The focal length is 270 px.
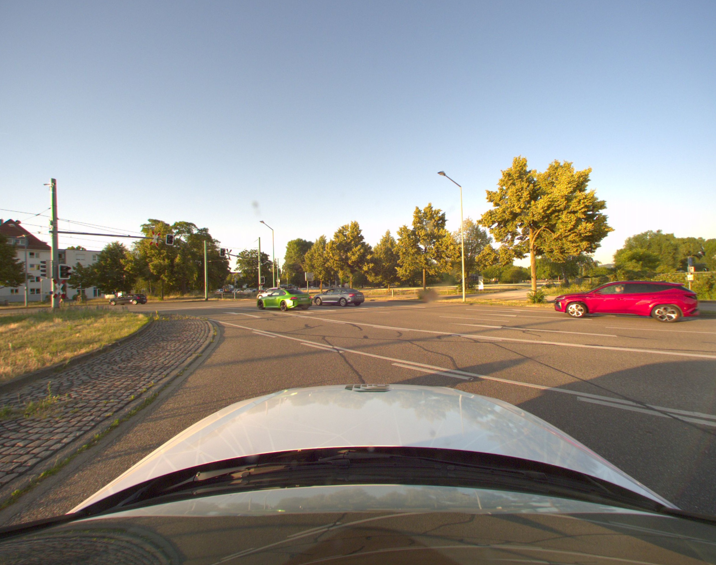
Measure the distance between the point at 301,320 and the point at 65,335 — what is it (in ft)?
24.0

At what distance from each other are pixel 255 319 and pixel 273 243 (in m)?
26.8

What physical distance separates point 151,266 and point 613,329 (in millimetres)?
46820

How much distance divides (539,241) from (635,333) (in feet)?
38.2

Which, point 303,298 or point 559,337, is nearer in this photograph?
point 559,337

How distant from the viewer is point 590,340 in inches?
280

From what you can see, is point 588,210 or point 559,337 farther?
point 588,210

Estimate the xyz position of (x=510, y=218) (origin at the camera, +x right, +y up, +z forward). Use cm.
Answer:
(1107, 455, 1943)

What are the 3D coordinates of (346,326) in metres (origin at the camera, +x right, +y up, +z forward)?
(-0.42, -1.63, 10.15)

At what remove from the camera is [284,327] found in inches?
393

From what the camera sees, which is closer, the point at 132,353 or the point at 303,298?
the point at 132,353

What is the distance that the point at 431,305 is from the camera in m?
20.9

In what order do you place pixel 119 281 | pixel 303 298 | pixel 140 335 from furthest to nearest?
pixel 119 281 → pixel 303 298 → pixel 140 335

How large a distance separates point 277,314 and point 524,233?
18.0 metres

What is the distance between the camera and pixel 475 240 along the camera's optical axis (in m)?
32.4

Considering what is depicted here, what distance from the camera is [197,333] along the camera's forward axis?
8.75 meters

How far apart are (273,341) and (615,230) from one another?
21584 millimetres

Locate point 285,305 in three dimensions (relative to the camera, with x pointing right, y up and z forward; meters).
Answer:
(-4.58, -1.46, 17.42)

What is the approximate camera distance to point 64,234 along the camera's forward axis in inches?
727

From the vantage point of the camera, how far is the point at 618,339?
717cm

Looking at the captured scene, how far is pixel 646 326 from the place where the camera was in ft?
30.7

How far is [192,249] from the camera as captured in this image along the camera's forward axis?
4552cm

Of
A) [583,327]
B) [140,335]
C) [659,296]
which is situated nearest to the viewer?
[140,335]
